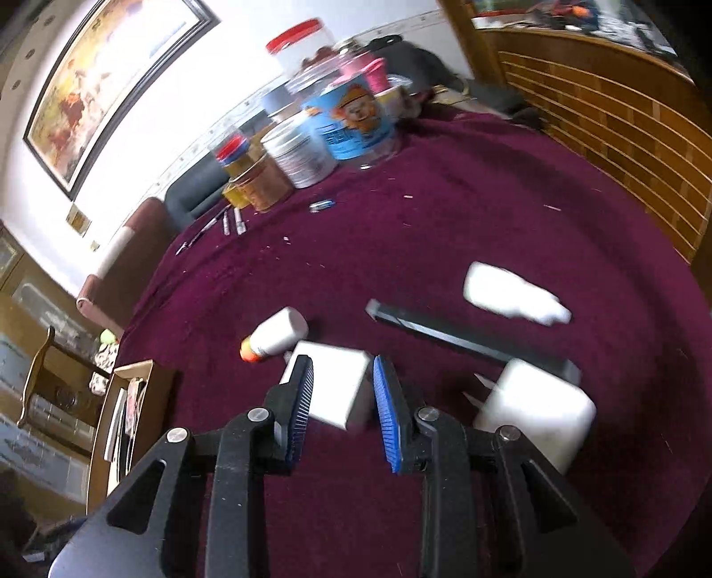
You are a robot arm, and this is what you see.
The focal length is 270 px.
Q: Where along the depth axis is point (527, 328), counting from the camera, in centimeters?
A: About 14.2 centimeters.
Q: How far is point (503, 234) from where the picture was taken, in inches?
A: Around 7.5 inches.
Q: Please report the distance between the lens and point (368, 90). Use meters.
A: 0.285 meters from the camera.
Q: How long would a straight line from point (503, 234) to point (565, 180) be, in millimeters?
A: The distance is about 85 millimeters.
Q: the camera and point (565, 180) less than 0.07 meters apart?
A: No
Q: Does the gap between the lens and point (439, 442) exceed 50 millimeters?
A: Yes
